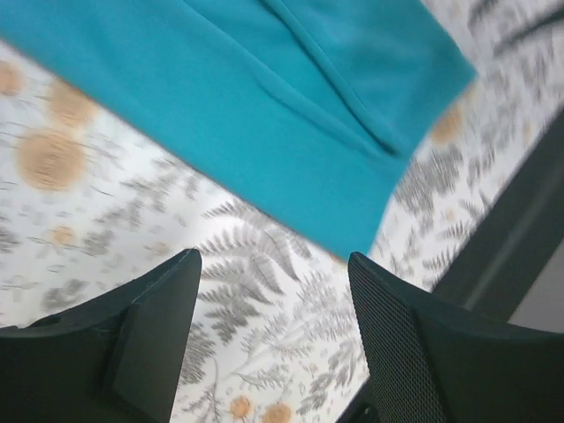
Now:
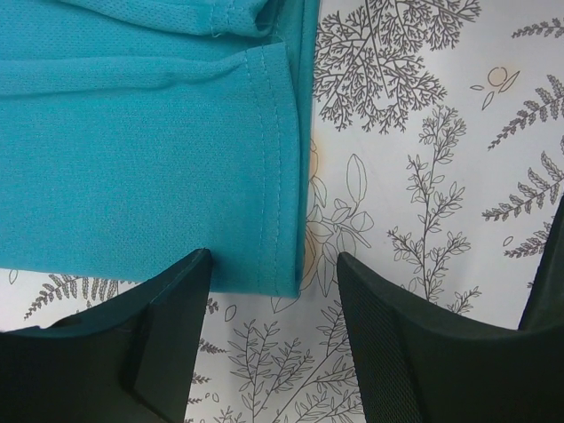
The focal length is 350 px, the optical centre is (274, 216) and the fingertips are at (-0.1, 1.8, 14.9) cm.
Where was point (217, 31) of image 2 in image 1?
[387, 143]
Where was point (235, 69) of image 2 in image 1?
[383, 161]
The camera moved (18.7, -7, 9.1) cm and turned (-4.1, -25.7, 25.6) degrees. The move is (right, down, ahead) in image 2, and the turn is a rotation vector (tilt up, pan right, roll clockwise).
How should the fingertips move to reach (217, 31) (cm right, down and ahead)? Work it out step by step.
Match in image 1: (387, 143)
Lens distortion: small
Without the rotation = (387, 143) rotated by (4.1, 25.7, -25.6) degrees = (536, -4)
Shift in x = 536 - 217 = 319 px
Pixels from centre = 536 - 274 = 262 px
Depth = (focal length * move right - pixels from centre * move ahead) / shift = (350 * 18.7 - 262 * 9.1) / 319 = (6545 - 2384.2) / 319 = 4160.8 / 319 = 13.0 cm
Right of the camera = (x - centre x) * depth / focal length = (217 - 274) * 13.0 / 350 = -2.1 cm
Down from the camera = (y - centre y) * depth / focal length = (31 - 216) * 13.0 / 350 = -6.9 cm
From the fingertips = (right, down, depth) - fingertips = (-2.1, -6.9, 13.0) - (-0.1, 1.8, 14.9) = (-2.0, -8.7, -1.9) cm
Is that point where the fingertips would close? no
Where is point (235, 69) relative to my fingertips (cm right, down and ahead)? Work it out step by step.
Match in image 1: (383, 161)
Lens distortion: small
Without the rotation = (383, 161) rotated by (4.1, 25.7, -25.6) degrees = (541, 20)
Shift in x = 541 - 235 = 306 px
Pixels from centre = 541 - 274 = 267 px
Depth = (focal length * move right - pixels from centre * move ahead) / shift = (350 * 18.7 - 267 * 9.1) / 306 = (6545 - 2429.7) / 306 = 4115.3 / 306 = 13.4 cm
Right of the camera = (x - centre x) * depth / focal length = (235 - 274) * 13.4 / 350 = -1.5 cm
Down from the camera = (y - centre y) * depth / focal length = (69 - 216) * 13.4 / 350 = -5.6 cm
From the fingertips = (right, down, depth) - fingertips = (-1.5, -5.6, 13.4) - (-0.1, 1.8, 14.9) = (-1.4, -7.4, -1.5) cm
Is that point where the fingertips would close? no
